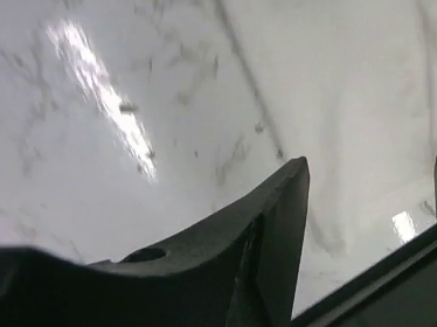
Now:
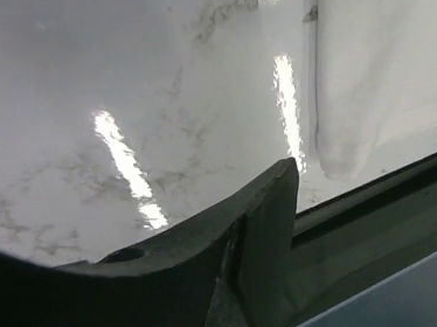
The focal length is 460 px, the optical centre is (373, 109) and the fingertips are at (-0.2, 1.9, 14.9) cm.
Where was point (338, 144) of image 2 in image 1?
[327, 230]
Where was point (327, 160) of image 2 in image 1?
[327, 244]
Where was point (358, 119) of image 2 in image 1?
[333, 208]
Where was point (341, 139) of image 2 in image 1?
[327, 225]
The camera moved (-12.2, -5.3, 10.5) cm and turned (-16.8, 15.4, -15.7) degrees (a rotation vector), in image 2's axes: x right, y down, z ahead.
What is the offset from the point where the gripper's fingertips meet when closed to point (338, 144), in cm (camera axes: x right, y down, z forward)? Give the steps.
In image 1: (327, 230)
Lens distortion: small
Without the rotation = (327, 230) rotated by (16.8, -15.4, 15.7) degrees = (185, 62)
Disparity in x = 185 − 338 = -153 px
Pixels from centre = 185 − 373 = -188 px
Depth = (focal length × move right − pixels from centre × move ahead) ÷ disparity = (460 × (-12.2) − (-188) × 10.5) ÷ (-153) = (-5612 − (-1974)) ÷ (-153) = -3638 ÷ (-153) = 23.8 cm
Right of the camera = (x − centre x) × depth ÷ focal length = (338 − 373) × 23.8 ÷ 460 = -1.8 cm
Down from the camera = (y − centre y) × depth ÷ focal length = (144 − 109) × 23.8 ÷ 460 = 1.8 cm
From the fingertips = (right, down, depth) − fingertips = (-1.8, 1.8, 23.8) − (-0.2, 1.9, 14.9) = (-1.6, -0.1, 8.9) cm
Would the fingertips close on that exact spot? no
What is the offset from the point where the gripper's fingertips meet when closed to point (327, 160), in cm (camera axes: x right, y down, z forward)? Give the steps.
In image 1: (327, 244)
Lens distortion: small
Without the rotation = (327, 244) rotated by (16.8, -15.4, 15.7) degrees = (182, 76)
Disparity in x = 182 − 327 = -145 px
Pixels from centre = 182 − 373 = -191 px
Depth = (focal length × move right − pixels from centre × move ahead) ÷ disparity = (460 × (-12.2) − (-191) × 10.5) ÷ (-145) = (-5612 − (-2005.5)) ÷ (-145) = -3606.5 ÷ (-145) = 24.9 cm
Right of the camera = (x − centre x) × depth ÷ focal length = (327 − 373) × 24.9 ÷ 460 = -2.5 cm
Down from the camera = (y − centre y) × depth ÷ focal length = (160 − 109) × 24.9 ÷ 460 = 2.8 cm
From the fingertips = (right, down, depth) − fingertips = (-2.5, 2.8, 24.9) − (-0.2, 1.9, 14.9) = (-2.3, 0.9, 10.0) cm
Would the fingertips close on that exact spot? no
